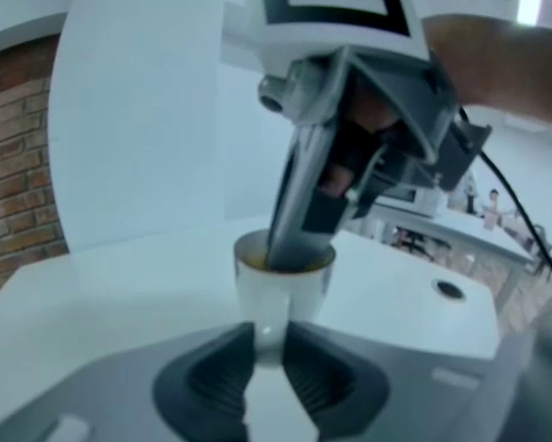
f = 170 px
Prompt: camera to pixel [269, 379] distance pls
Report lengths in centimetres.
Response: Approximately 11.8 cm.

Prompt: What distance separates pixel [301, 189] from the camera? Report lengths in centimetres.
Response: 8.3 cm, roughly.

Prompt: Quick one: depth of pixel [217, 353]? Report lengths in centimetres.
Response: About 6.7 cm from the camera.

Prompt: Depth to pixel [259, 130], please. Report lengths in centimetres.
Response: Looks like 70.7 cm.

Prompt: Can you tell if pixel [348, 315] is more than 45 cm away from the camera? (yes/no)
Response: No.

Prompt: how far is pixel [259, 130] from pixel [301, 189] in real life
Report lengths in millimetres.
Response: About 730 mm.

